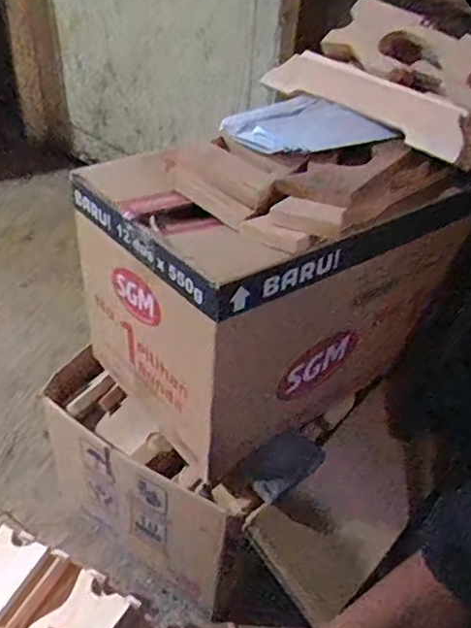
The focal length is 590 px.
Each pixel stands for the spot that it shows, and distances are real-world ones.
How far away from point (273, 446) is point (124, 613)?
9.43 inches

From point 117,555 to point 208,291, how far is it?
49.7cm

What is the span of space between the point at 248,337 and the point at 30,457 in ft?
1.94

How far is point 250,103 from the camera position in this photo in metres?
1.23

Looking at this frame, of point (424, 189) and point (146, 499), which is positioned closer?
point (424, 189)

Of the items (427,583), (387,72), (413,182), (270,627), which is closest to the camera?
(427,583)

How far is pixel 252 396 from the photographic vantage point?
642 millimetres

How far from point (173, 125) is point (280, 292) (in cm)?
101.7

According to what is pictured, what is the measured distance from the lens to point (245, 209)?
1.778 ft

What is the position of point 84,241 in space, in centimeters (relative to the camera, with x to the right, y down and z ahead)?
(-16.1, -7.7, 63.1)

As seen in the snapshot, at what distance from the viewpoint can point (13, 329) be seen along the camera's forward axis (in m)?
1.14

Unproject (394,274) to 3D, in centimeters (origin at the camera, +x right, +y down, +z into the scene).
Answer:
(16.2, -4.0, 60.0)

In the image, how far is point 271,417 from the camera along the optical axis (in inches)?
26.05

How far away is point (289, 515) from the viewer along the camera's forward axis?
0.63m

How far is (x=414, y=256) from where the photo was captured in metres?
0.61

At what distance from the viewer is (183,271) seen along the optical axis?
49.2 cm

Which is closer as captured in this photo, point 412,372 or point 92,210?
point 92,210

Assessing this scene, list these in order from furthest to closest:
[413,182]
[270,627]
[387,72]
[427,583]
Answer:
[270,627]
[387,72]
[413,182]
[427,583]

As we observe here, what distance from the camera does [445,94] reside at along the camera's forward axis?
660mm

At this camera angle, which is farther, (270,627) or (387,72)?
(270,627)

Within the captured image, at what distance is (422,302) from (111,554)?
52.8 centimetres

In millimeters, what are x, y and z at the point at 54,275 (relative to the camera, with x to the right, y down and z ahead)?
(-376, -81, 1231)

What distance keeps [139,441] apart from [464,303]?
0.42 metres
